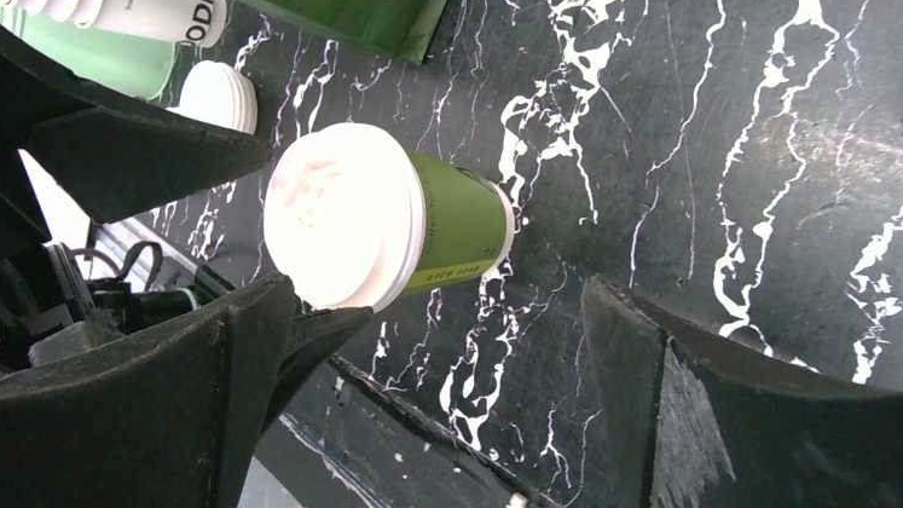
The white lid @ x=345, y=208: still ahead of the fingertips after they advance 37 millimeters in the direction they face?
yep

Relative to where the hand is now, is the white lid @ x=345, y=208 left or right?
left

